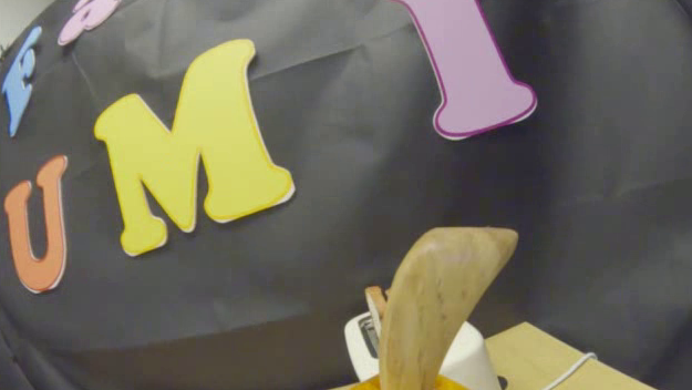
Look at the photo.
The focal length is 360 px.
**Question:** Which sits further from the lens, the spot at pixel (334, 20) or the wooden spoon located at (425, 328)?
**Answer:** the spot at pixel (334, 20)

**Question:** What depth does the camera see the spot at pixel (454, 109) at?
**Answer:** approximately 46.5 centimetres

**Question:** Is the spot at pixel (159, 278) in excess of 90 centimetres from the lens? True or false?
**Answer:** false

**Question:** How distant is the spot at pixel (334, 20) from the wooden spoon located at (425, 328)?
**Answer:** approximately 55.6 centimetres

